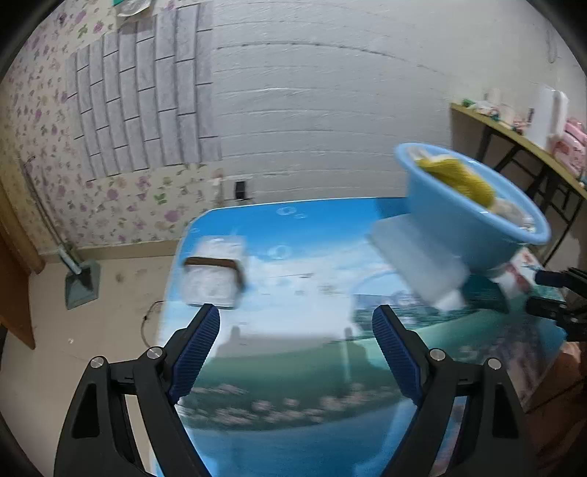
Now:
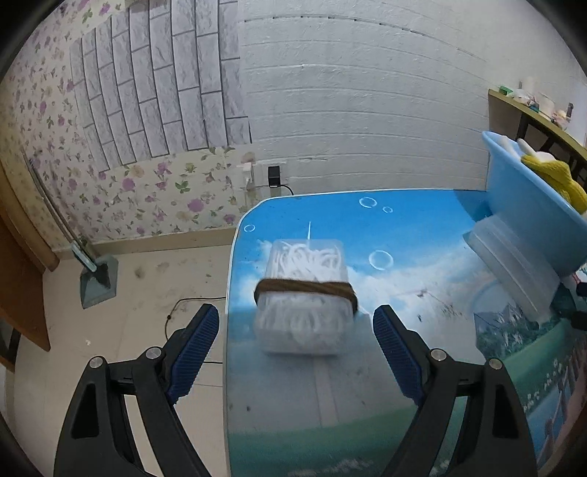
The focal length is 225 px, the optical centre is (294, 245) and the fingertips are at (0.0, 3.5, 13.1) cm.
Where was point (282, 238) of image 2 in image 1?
[209, 235]
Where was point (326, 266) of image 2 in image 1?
[232, 253]
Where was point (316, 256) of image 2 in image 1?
[227, 246]
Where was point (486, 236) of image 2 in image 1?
[383, 233]
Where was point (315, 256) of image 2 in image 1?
[226, 246]
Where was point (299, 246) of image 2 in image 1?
[218, 239]
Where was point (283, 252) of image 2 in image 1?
[206, 244]
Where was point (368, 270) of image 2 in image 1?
[267, 258]
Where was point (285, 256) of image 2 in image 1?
[206, 246]
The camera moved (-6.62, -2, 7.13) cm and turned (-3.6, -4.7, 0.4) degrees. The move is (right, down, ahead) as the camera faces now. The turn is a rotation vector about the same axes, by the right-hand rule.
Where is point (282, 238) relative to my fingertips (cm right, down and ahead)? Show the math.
Same point in image 1: (209, 235)
Lens distortion: too large to triangulate
Estimated depth ≈ 19.7 cm
Right of the camera = (x - centre x) * depth / focal length = (282 - 294) * 19.7 / 225 = -1.1 cm
Down from the camera = (y - centre y) * depth / focal length = (238 - 245) * 19.7 / 225 = -0.6 cm
Offset = (right, down, depth) - fingertips = (-1.1, -0.6, 19.7) - (0.0, 3.5, 13.1) = (-1.1, -4.1, 6.6) cm
Between the fingers? no
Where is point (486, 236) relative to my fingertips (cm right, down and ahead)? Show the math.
Same point in image 1: (383, 233)
Lens distortion: too large to triangulate
Estimated depth ≈ 15.3 cm
Right of the camera ≈ 17.9 cm
Down from the camera ≈ -0.8 cm
Offset = (right, down, depth) - fingertips = (17.9, -0.8, 15.3) - (0.0, 3.5, 13.1) = (17.9, -4.3, 2.2) cm
Between the fingers? no
